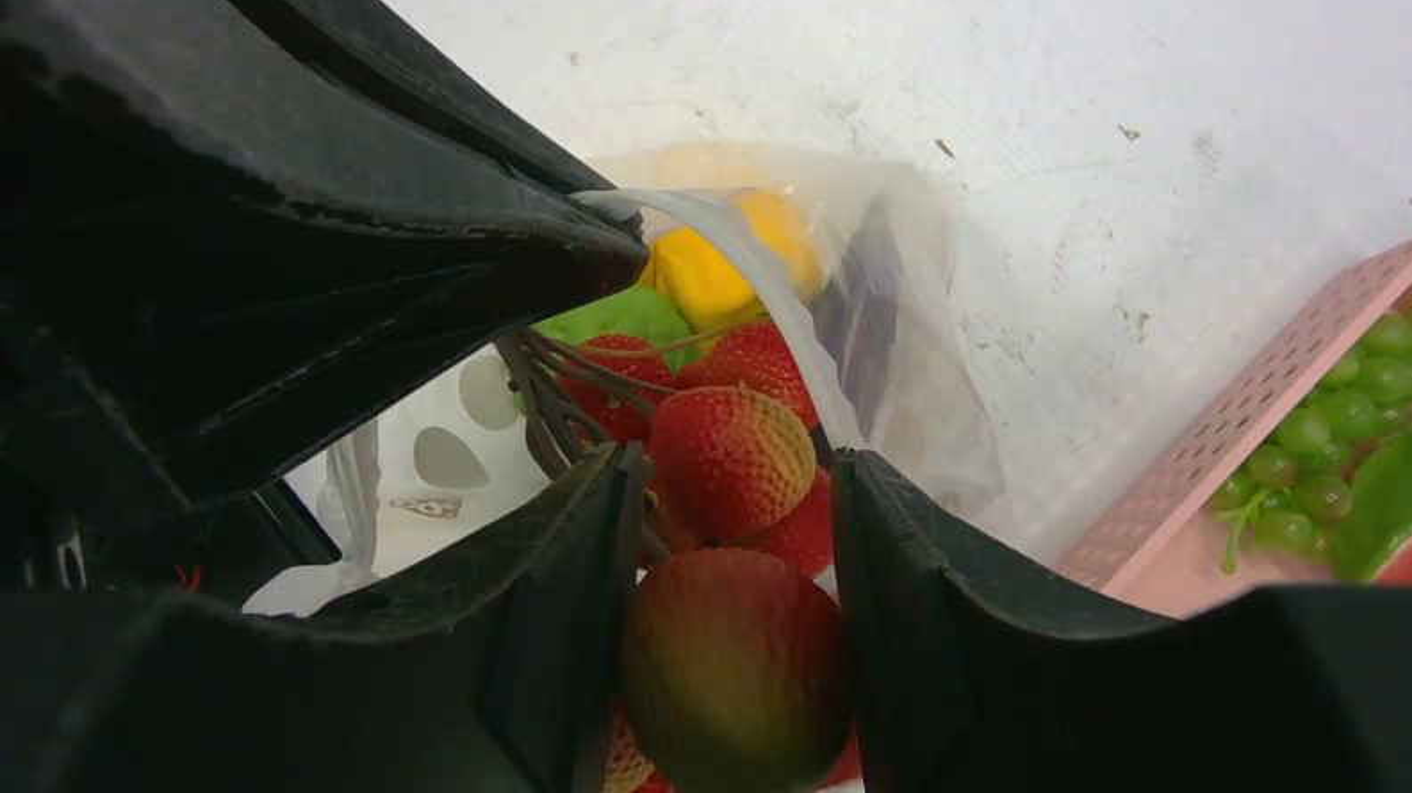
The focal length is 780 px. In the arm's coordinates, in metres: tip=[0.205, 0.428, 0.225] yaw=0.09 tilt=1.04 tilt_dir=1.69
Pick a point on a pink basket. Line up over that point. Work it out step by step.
Pink basket: at (1131, 542)
Going straight down, the gripper lands at: (737, 461)
Error right in the image ≈ 0.142 m
Error up in the image ≈ -0.024 m
Image right, in the arm's axes = (cos(yaw), sin(yaw)) = (cos(0.09), sin(0.09)) = (0.996, 0.090)
Image up, in the arm's axes = (-sin(yaw), cos(yaw)) = (-0.090, 0.996)
Move = error right × image right + error up × image up = 0.142 × (0.996, 0.090) + (-0.024) × (-0.090, 0.996) = (0.144, -0.011) m
Target = tip + move = (0.205, 0.428) + (0.144, -0.011) = (0.349, 0.417) m
Length of the move = √(0.144² + (-0.011)²) = 0.144 m
Already lined up (within 0.02 m)? 0.144 ≥ 0.02, so no
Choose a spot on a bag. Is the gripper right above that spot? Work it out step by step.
Bag: at (869, 330)
Going straight down, the gripper lands at: (737, 461)
Error right in the image ≈ 0.050 m
Error up in the image ≈ 0.069 m
Image right, in the arm's axes = (cos(yaw), sin(yaw)) = (cos(0.09), sin(0.09)) = (0.996, 0.090)
Image up, in the arm's axes = (-sin(yaw), cos(yaw)) = (-0.090, 0.996)
Move = error right × image right + error up × image up = 0.050 × (0.996, 0.090) + 0.069 × (-0.090, 0.996) = (0.044, 0.073) m
Target = tip + move = (0.205, 0.428) + (0.044, 0.073) = (0.249, 0.501) m
Length of the move = √(0.044² + 0.073²) = 0.085 m
Lined up (within 0.02 m)? 0.085 ≥ 0.02, so no
